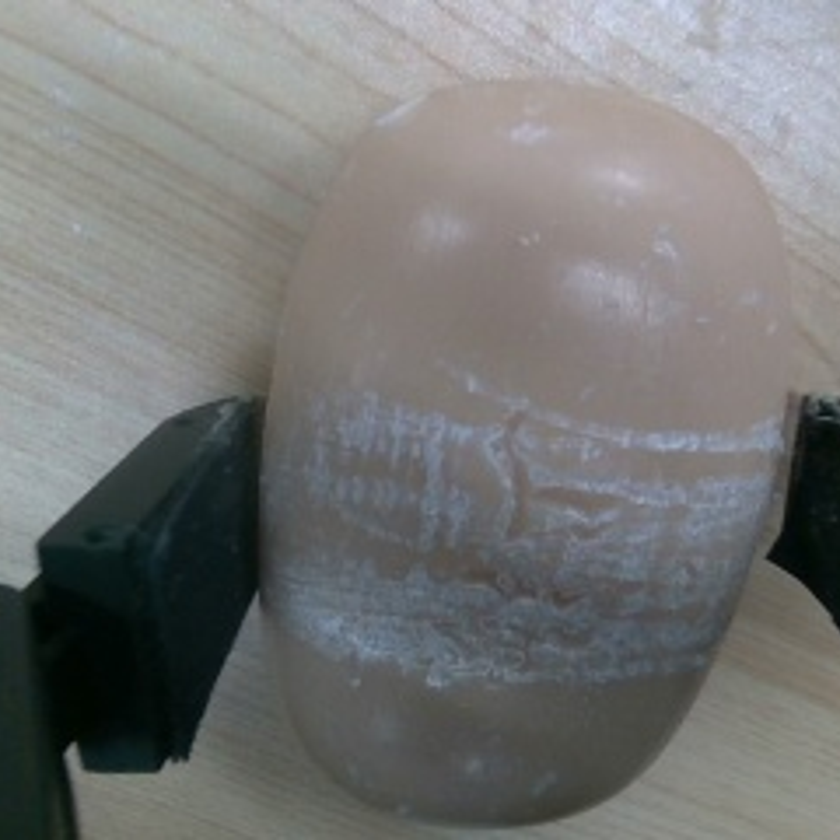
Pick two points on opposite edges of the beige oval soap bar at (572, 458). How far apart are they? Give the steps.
True span ≈ 5.1 cm
Edges: (269, 433), (771, 475)
Apparent span = sqrt((771 - 269)^2 + (475 - 433)^2) = 504 px
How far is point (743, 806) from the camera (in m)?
0.125
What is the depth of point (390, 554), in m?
0.073
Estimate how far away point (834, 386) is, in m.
0.104
